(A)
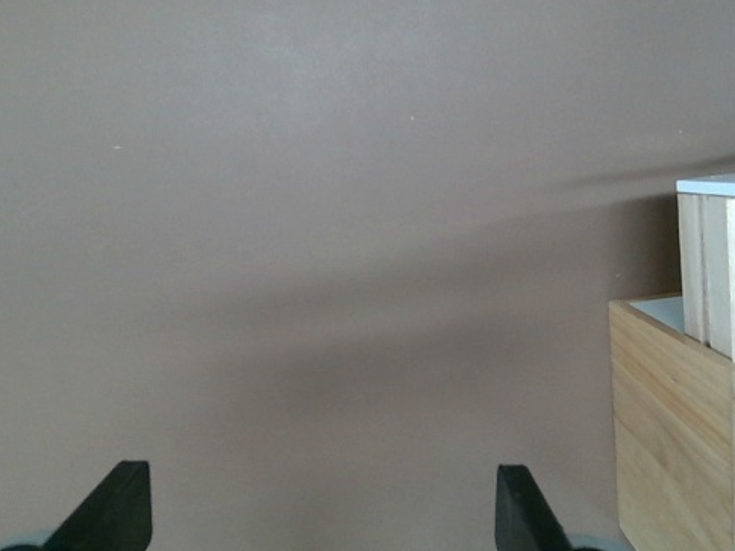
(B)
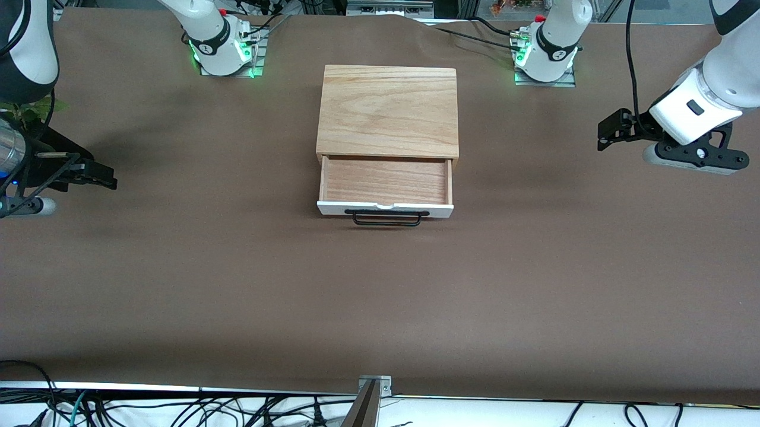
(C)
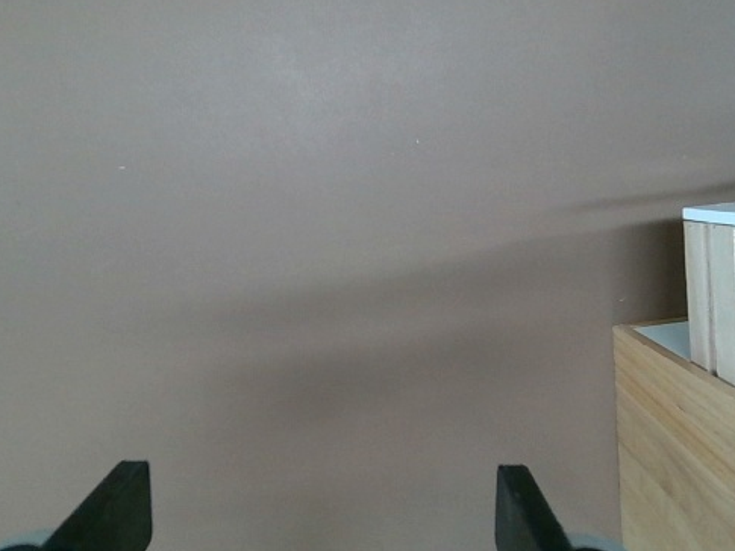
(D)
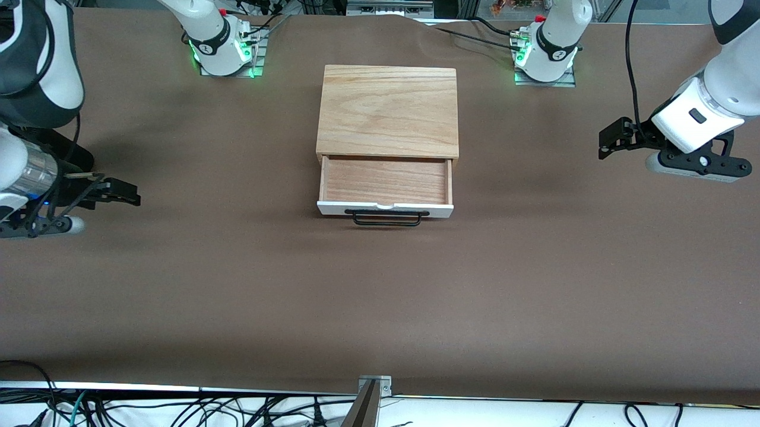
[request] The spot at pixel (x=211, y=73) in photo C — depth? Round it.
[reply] Approximately 21 inches
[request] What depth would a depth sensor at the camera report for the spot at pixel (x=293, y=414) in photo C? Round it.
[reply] Approximately 23 inches
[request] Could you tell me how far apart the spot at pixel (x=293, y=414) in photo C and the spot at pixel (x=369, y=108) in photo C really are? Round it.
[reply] Approximately 12 inches
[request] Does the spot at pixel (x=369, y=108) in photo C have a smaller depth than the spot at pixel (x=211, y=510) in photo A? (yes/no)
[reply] Yes
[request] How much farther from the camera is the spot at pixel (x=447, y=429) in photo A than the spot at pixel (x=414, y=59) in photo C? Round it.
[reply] 3 inches
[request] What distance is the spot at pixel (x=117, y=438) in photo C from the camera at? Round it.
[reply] Approximately 23 inches
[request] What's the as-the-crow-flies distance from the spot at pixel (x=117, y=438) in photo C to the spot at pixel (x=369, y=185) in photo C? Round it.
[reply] Approximately 14 inches
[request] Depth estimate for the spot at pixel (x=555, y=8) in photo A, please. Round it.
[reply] Approximately 21 inches
